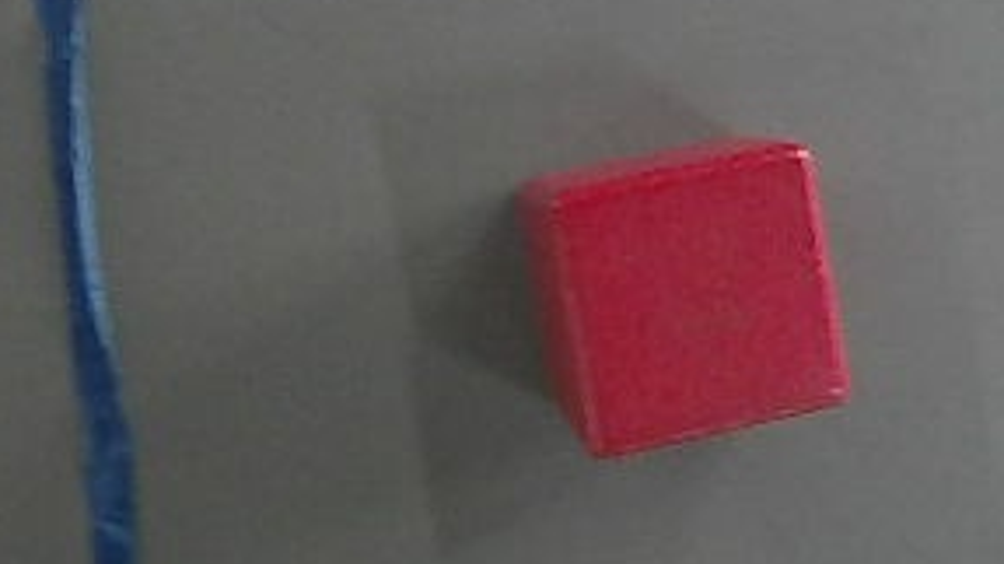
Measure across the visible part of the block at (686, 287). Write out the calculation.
Real size ≈ 5.2 cm
Edges: (660, 155), (716, 433)
Apparent size = √((716 − 660)² + (433 − 155)²) = 284 px
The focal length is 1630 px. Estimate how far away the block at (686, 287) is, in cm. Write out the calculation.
Depth = focal length × real size / apparent size = 1630 × 5.2 / 284 = 29.8 cm
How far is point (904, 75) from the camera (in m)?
0.355
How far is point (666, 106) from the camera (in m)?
0.345
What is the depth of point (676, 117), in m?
0.346
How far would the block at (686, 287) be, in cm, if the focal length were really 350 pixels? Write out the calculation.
Depth = focal length × real size / apparent size = 350 × 5.2 / 284 = 6.4 cm
